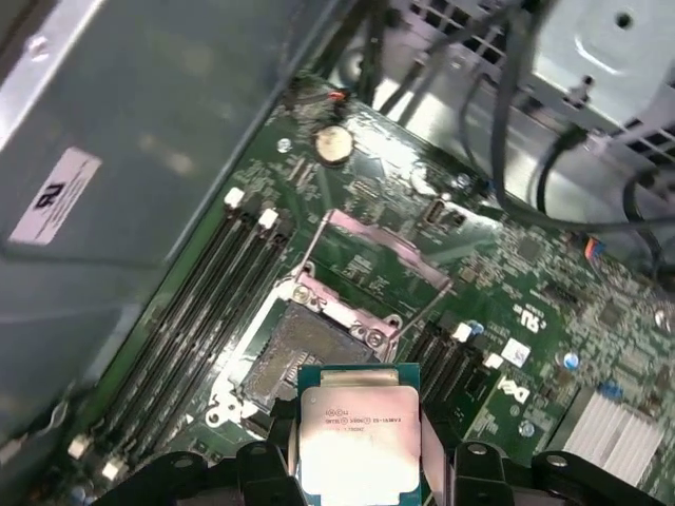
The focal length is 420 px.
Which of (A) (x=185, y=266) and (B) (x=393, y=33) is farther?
(B) (x=393, y=33)

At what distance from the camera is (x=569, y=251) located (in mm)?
235

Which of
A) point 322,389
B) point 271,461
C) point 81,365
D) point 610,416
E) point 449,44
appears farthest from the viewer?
point 449,44

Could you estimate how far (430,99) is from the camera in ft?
0.825

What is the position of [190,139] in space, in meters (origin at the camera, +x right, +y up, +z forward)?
(-0.062, 0.050, 0.174)

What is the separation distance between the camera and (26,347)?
0.151 metres

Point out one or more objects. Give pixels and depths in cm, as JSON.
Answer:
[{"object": "cpu", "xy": [358, 444], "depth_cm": 14.5}]

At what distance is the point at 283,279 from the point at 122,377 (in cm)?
10.2

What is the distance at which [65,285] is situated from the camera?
5.91 inches

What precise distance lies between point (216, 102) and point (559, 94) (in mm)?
137

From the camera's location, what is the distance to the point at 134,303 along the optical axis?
0.216m

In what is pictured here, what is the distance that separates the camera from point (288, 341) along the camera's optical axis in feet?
0.738

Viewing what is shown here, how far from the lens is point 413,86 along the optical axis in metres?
0.252

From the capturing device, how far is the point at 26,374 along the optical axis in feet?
0.531

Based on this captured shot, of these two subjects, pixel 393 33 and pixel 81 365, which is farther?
pixel 393 33

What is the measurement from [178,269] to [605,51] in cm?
21.8

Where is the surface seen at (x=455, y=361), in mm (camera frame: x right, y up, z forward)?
(64, -56, 225)

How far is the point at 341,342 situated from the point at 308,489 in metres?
0.089
